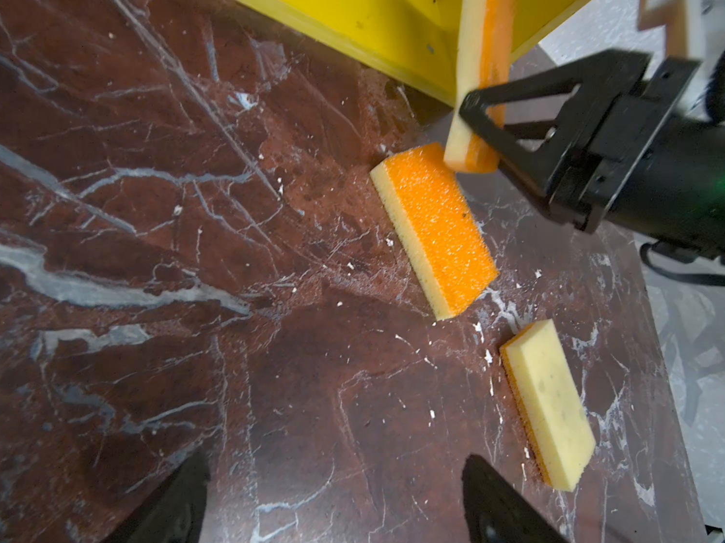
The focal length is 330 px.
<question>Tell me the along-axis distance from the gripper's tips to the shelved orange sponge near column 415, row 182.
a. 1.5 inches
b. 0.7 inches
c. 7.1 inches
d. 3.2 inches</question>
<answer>c</answer>
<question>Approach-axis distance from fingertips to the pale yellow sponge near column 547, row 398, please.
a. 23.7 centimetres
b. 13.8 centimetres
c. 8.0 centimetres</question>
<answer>b</answer>
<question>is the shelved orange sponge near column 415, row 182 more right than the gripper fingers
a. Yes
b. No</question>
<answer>a</answer>
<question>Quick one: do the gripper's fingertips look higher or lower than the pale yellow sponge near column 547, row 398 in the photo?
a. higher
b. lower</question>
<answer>b</answer>
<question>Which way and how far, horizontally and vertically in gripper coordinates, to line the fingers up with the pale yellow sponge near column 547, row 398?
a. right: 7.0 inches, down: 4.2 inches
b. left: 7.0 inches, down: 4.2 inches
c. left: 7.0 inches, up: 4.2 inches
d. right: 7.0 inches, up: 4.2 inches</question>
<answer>a</answer>
